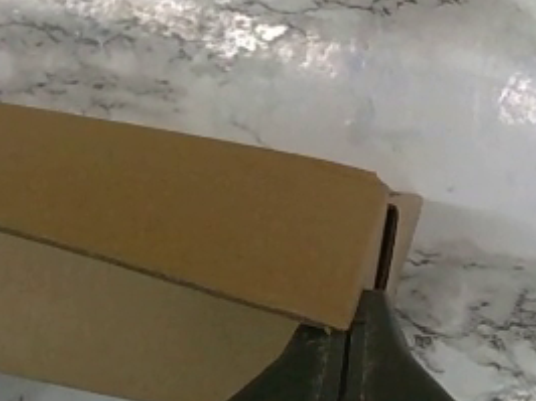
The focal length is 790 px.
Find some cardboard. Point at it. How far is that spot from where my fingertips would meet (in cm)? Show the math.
Where the fingertips would meet: pixel (353, 310), depth: about 14.9 cm
Cardboard: pixel (119, 260), depth: about 14.5 cm
Forward = object depth - fingertip depth = 14.5 - 14.9 = -0.4 cm
Right of the fingertips: about -4.3 cm
Down from the fingertips: about -0.9 cm
Distance = sqrt(forward^2 + right^2 + down^2) = sqrt((-0.4)^2 + (-4.3)^2 + (-0.9)^2) = 4.4 cm
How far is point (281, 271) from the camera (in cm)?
14.4
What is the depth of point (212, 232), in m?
0.15
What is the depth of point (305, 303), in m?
0.14
